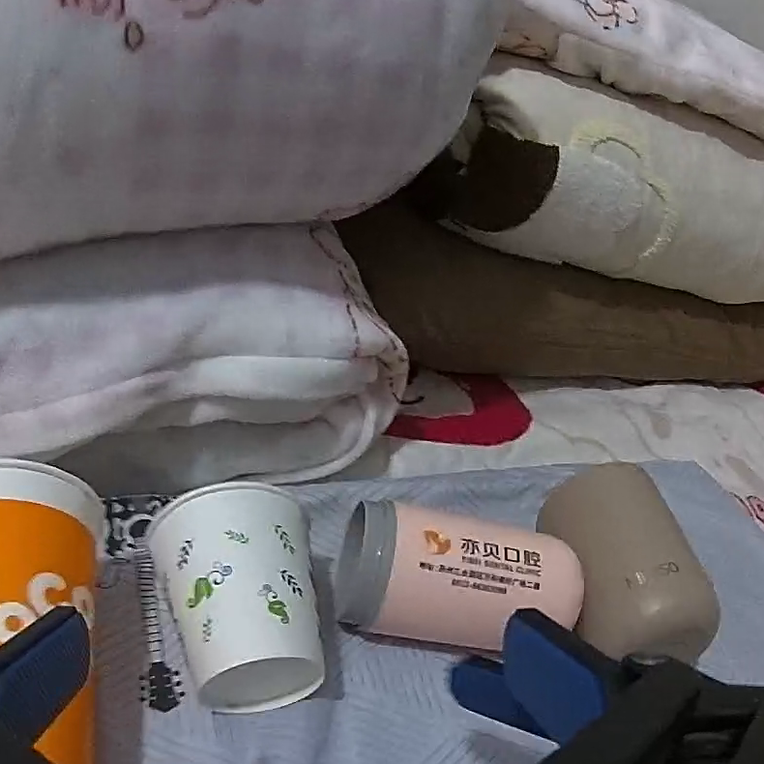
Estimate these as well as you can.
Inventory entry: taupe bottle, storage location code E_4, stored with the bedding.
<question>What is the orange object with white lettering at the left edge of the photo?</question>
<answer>It is an orange cup with a white rim.</answer>
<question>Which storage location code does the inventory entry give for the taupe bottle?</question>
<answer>The storage location code given for the taupe bottle is E_4.</answer>
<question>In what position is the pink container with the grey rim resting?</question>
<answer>Lying on its side</answer>
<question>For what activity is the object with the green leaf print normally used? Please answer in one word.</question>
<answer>Drinking</answer>
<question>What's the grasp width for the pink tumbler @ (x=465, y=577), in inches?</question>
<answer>2.4 inches</answer>
